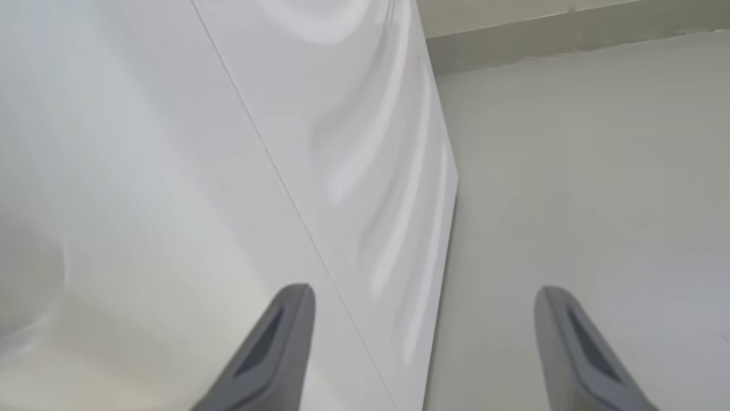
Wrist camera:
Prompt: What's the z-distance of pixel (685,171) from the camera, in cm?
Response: About 67.5 cm from the camera.

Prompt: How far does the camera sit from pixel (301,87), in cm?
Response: Approximately 35.4 cm.

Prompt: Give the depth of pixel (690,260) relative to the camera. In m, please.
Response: Looks like 0.566 m.

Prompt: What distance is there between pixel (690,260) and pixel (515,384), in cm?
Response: Around 23.5 cm, point to point.

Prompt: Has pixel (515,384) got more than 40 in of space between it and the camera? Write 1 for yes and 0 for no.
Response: 0

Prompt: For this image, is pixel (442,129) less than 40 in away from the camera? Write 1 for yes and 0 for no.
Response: 1

